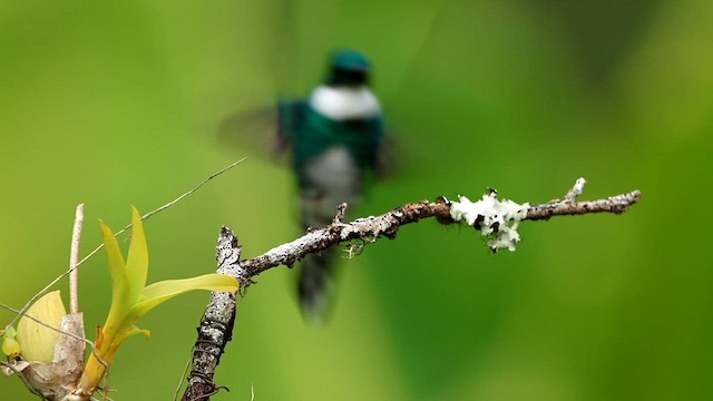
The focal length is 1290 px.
does the camera sit more than 50 centimetres from the thin stick near x=118, y=233
Return a boolean.

false

camera to the small side twig near x=75, y=260 distance pls
[cm] Roughly is fine. Say it as you would aloud.

thirty-nine centimetres

Is the distance from the camera to the surface at x=441, y=209 smaller than the distance from the camera to the yellow-green leaf near x=182, y=287? Return a boolean.

false

Depth of the surface at x=508, y=231 from the viewer in cm? Roughly is fine. Say it as you would aloud.

forty-three centimetres

Is the gap between the camera and the surface at x=128, y=299 smaller than 60 centimetres? Return a boolean.

true

Could you estimate how far the surface at x=45, y=314 is from the camera in cm? Roughly is fine. Say it as you would aloud.

thirty-seven centimetres

How far do you reckon the thin stick near x=118, y=233 is from the small side twig near x=75, y=260 in cm? Roughly is fine. Say it as you would aloud.

two centimetres

What is the true 3D distance from the yellow-green leaf near x=182, y=287 to the surface at x=128, y=299 in cm? Roughly is fine. Say it as you would aloud.

two centimetres

